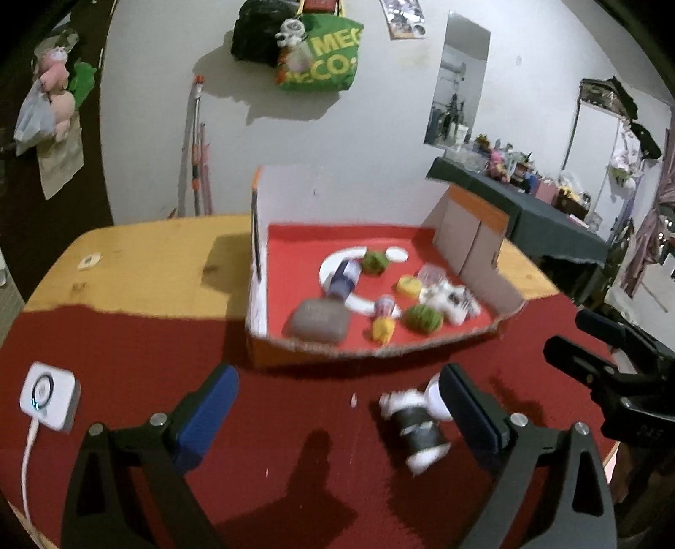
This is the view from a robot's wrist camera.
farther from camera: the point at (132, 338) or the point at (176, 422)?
point at (132, 338)
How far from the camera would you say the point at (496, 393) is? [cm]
20.2
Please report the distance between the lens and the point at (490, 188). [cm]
85.8
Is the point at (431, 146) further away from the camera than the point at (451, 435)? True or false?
True
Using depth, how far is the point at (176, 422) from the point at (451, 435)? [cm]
19.2
